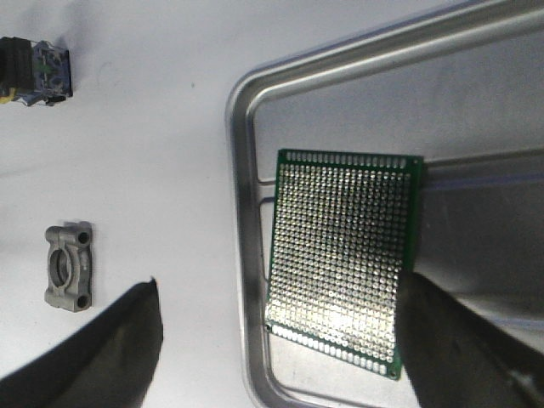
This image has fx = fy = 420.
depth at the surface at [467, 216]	5 inches
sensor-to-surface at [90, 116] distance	11 inches
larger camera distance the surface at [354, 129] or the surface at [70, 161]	the surface at [70, 161]
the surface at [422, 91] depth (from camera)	6 inches
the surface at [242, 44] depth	8 inches
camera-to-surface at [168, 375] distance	9 inches
